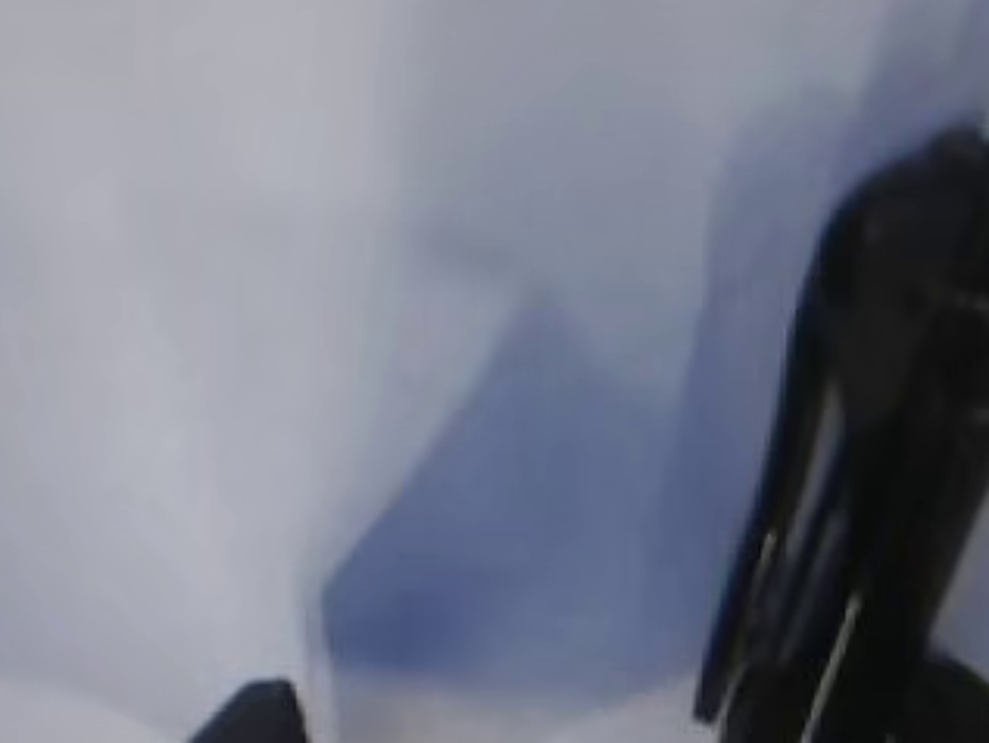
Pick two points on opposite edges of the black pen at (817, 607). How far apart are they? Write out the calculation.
True span ≈ 1.5 cm
Edge pixels: (732, 575), (924, 648)
Apparent span = √((924 - 732)² + (648 - 575)²) = 205 px
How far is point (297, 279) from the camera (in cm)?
10.9
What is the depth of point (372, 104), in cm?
10.3
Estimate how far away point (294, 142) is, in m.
0.105
